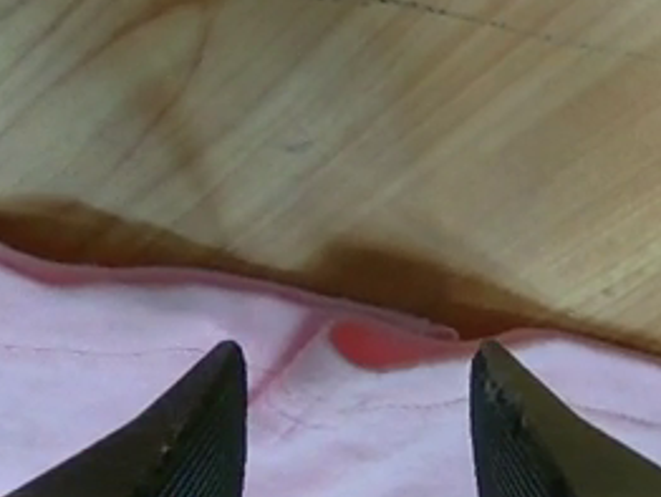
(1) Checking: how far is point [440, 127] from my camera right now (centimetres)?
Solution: 13.7 centimetres.
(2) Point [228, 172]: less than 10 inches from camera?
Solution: Yes.
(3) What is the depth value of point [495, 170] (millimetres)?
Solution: 144 millimetres.
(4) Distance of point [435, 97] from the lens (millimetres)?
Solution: 133 millimetres.
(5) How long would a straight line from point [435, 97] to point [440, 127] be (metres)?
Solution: 0.006 metres.
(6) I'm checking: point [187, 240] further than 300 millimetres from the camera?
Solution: No.
